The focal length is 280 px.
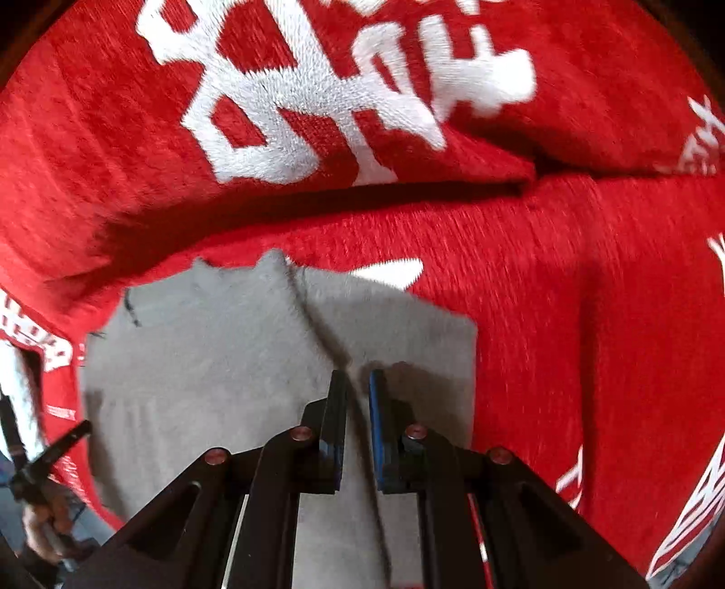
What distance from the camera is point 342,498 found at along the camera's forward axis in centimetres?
12.0

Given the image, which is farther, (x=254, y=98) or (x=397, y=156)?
(x=397, y=156)

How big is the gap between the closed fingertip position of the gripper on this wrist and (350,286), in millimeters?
59

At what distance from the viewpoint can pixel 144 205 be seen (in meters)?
0.121

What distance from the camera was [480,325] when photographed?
0.144 m

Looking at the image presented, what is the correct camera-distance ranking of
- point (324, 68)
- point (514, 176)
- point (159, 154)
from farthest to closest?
point (514, 176) > point (159, 154) > point (324, 68)

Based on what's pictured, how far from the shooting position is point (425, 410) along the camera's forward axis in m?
0.131

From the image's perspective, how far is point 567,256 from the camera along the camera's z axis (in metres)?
0.139

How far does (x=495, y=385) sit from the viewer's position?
13.7cm

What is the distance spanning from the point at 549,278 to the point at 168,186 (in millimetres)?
224

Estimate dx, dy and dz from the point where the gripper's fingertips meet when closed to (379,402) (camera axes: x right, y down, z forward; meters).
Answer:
(0.007, -0.003, -0.035)

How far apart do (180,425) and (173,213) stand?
14.9 centimetres

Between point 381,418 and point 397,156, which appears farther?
point 397,156

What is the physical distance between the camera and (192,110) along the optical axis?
0.268 ft

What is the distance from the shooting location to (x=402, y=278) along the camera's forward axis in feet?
0.533

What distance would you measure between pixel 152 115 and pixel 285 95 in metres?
0.063

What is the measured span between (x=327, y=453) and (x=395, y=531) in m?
0.091

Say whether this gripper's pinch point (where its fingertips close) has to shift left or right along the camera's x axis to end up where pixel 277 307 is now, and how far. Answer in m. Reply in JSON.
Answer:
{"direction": "left", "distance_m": 0.047}

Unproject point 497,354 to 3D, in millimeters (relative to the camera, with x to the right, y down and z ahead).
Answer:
(79, 26, 139)

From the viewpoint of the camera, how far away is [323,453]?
2.87 inches

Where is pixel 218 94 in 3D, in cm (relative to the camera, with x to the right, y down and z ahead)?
(-5.5, -8.6, 7.7)

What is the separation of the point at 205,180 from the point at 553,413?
0.231 meters

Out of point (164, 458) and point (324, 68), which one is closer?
point (324, 68)

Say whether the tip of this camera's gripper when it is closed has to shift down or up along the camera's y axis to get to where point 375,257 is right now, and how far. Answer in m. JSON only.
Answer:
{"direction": "up", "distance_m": 0.067}

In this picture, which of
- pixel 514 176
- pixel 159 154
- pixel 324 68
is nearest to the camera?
pixel 324 68

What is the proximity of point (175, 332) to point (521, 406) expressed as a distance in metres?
0.244

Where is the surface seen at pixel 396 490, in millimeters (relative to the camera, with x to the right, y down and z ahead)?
(11, 50, 63)
